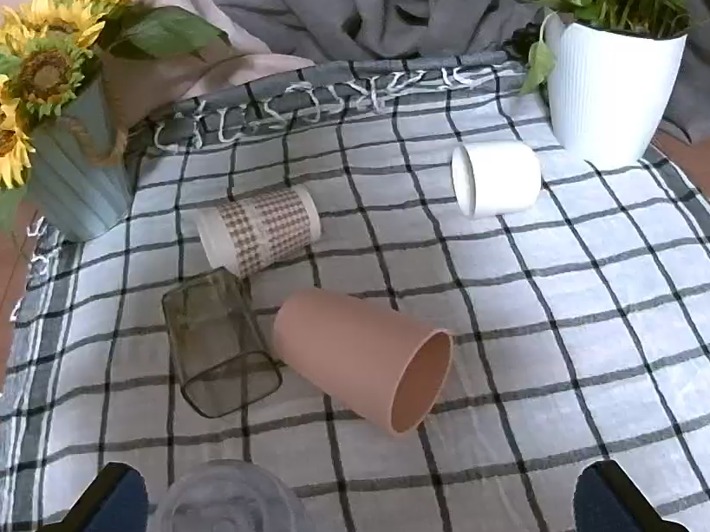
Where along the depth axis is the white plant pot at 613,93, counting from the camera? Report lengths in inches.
Depth: 16.2 in.
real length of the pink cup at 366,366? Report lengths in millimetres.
Best guess, 118 mm.
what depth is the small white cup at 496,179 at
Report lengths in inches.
Looks like 16.3 in.
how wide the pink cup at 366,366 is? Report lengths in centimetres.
Looks like 6.6 cm.
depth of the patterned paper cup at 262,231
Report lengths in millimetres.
414 mm from the camera.
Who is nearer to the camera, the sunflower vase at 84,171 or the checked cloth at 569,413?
The checked cloth is nearer the lens.
